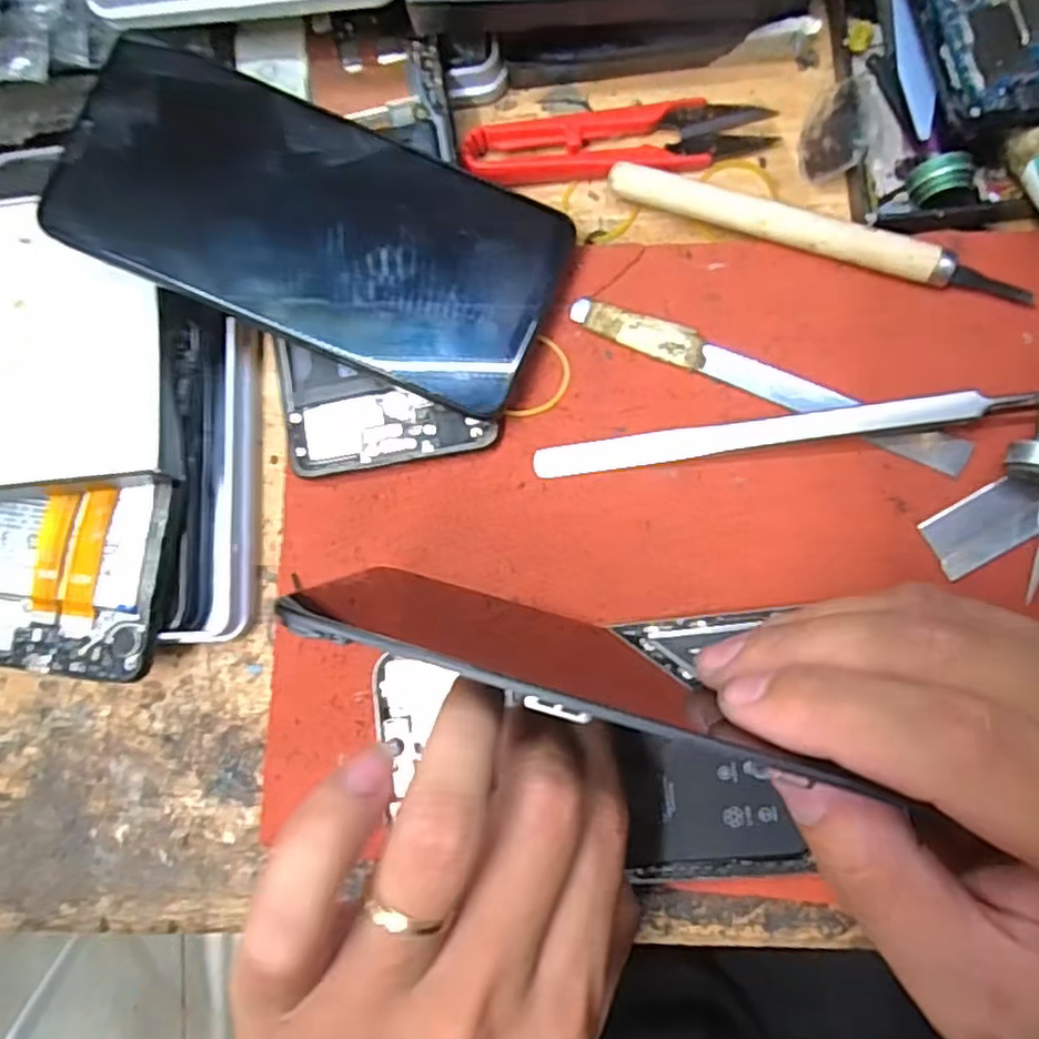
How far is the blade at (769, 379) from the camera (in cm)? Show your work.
Opposite edges: (571, 305), (968, 461)
True size across the view ≈ 13.4 cm
Size in pixels = sqrt((968 - 571)^2 + (461 - 305)^2) = 427 px
Focal length ≈ 730 px
Depth = focal length * true size / size in pixels = 730 * 13.4 / 427 = 22.9 cm
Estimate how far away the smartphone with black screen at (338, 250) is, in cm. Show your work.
Opposite edges: (74, 125), (542, 325)
True size across the view ≈ 15.9 cm
Size in pixels = sqrt((542 - 74)^2 + (325 - 125)^2) = 509 px
Depth = focal length * true size / size in pixels = 730 * 15.9 / 509 = 22.8 cm
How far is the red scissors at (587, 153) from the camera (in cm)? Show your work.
Opposite edges: (460, 147), (770, 119)
True size across the view ≈ 10.4 cm
Size in pixels = sqrt((770 - 460)^2 + (147 - 119)^2) = 311 px
Depth = focal length * true size / size in pixels = 730 * 10.4 / 311 = 24.4 cm
